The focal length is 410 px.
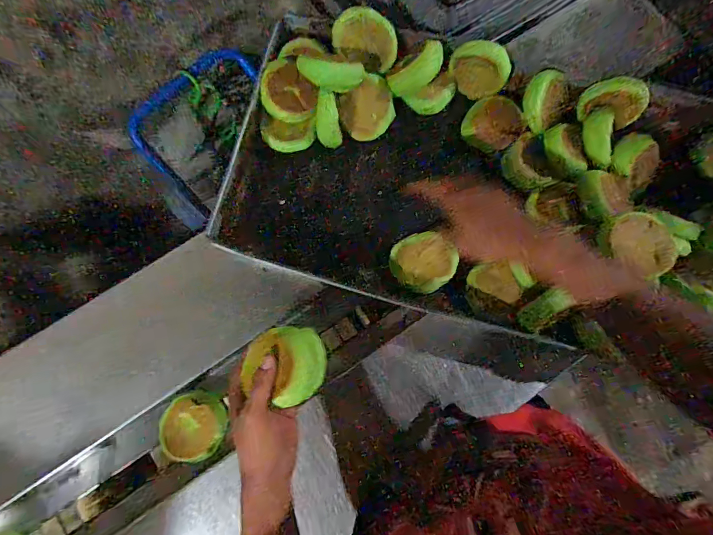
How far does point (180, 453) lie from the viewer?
0.551 m

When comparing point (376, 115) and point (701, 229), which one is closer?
point (701, 229)

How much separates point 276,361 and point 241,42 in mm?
427

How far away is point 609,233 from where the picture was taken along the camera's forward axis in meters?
0.507

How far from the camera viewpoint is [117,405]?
23.11 inches

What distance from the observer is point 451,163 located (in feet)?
1.997

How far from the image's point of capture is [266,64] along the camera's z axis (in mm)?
569

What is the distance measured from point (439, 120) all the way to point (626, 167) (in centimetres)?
26.3

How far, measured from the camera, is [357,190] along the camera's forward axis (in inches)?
23.67

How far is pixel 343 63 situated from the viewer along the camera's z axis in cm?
57.8

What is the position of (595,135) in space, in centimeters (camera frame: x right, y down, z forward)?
(33.3, -18.4, 56.3)

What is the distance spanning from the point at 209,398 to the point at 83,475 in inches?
7.46

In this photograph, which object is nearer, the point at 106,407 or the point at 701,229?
the point at 701,229

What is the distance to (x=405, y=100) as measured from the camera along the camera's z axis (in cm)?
60.4

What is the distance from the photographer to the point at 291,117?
0.595 m

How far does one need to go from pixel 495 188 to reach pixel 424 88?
182mm

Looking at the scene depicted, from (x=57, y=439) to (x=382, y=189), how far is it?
0.563 m

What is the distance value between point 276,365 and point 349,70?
0.418 m

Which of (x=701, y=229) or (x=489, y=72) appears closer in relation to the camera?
(x=701, y=229)

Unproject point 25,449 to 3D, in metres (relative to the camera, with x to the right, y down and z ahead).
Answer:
(-0.437, 0.240, 0.550)

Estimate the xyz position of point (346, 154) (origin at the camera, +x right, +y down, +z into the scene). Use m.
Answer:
(-0.016, -0.170, 0.614)
